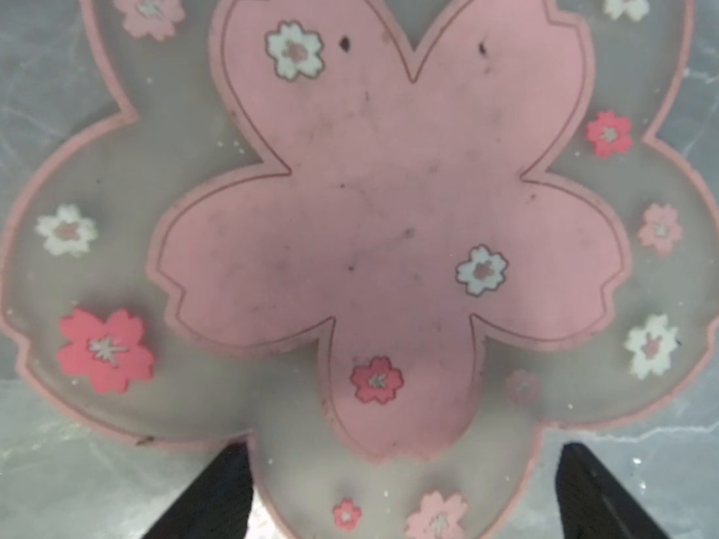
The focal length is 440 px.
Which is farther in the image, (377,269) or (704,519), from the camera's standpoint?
(704,519)

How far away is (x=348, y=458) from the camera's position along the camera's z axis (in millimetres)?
106

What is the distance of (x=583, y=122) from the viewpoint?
0.09 m

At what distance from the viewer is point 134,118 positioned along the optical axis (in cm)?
8.7

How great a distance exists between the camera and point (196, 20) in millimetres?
83

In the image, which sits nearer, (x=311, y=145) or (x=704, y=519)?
(x=311, y=145)

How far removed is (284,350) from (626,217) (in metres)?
0.08

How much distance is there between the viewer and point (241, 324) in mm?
97

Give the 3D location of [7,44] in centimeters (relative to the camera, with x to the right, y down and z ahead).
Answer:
(-6.4, -3.9, 8.4)

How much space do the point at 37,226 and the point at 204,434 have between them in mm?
51

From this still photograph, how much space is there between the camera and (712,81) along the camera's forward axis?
0.289ft

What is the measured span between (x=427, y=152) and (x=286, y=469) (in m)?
0.07

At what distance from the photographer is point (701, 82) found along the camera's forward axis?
88 millimetres

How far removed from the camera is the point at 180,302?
96 mm

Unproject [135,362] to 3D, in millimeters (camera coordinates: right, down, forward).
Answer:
(-45, 17, 98)

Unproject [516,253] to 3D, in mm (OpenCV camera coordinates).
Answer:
(35, -4, 95)

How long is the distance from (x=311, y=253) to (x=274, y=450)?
0.140 feet

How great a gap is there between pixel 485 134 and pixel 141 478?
100mm

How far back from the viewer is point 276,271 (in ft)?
0.31

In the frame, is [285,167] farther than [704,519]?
No
